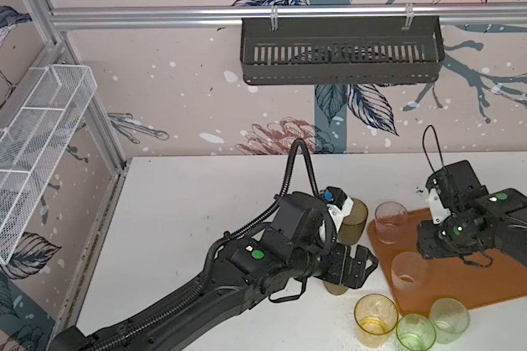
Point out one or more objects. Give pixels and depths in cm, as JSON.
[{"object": "black hanging wire basket", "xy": [406, 49], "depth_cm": 95.4}]
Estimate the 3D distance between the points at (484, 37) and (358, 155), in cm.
42.6
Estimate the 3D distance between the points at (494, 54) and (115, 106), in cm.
91.6
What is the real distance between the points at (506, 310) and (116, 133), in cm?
104.2
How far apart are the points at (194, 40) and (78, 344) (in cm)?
76.2
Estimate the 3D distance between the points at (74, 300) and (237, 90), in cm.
61.3
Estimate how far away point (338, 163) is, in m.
1.232
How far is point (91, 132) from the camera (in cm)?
115.0
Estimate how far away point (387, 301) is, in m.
0.869
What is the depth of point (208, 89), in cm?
111.4
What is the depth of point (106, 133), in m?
1.191
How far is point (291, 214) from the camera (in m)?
0.610
